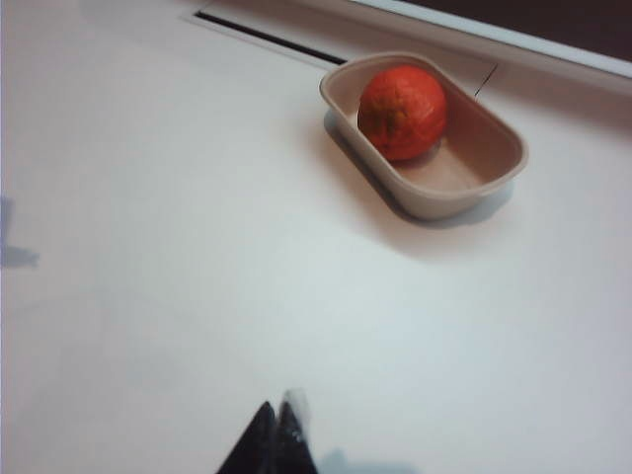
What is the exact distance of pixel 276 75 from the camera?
1.632ft

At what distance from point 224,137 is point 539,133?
299mm

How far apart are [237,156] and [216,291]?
146 millimetres

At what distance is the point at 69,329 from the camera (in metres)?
0.304

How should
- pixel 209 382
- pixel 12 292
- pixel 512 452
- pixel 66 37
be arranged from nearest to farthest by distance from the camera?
pixel 512 452 → pixel 209 382 → pixel 12 292 → pixel 66 37

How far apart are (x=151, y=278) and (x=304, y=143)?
0.612 feet

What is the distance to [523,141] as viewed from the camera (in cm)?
34.2

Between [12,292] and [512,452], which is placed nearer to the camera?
[512,452]

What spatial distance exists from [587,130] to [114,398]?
454 mm

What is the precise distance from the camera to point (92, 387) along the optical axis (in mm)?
279

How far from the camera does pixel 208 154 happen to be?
16.36 inches

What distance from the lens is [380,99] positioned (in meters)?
0.358

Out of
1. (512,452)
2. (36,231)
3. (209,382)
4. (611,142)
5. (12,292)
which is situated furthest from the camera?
(611,142)

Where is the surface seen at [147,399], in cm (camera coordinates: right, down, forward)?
(-10.6, 9.9, 27.4)

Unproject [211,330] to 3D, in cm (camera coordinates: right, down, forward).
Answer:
(-7.4, 6.4, 30.2)

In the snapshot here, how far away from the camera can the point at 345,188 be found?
0.386 metres

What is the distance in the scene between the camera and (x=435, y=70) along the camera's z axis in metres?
0.413

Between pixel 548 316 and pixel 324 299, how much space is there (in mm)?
152

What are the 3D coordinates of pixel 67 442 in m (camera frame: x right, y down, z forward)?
(-0.146, 0.119, 0.258)

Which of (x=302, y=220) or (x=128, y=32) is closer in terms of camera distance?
(x=302, y=220)

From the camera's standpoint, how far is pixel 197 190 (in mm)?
386

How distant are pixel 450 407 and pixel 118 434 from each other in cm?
19.5

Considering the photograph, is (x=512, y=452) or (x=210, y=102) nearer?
(x=512, y=452)
